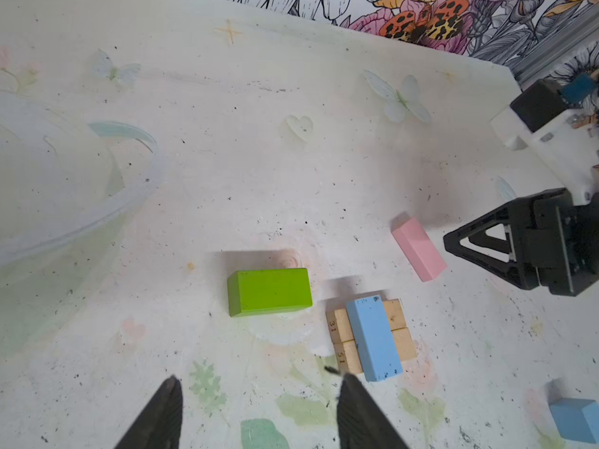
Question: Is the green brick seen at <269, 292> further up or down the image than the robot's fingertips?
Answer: Up.

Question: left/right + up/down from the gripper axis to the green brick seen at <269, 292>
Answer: 0.8 cm right; 7.0 cm down.

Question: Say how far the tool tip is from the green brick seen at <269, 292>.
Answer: Approximately 14.9 cm.

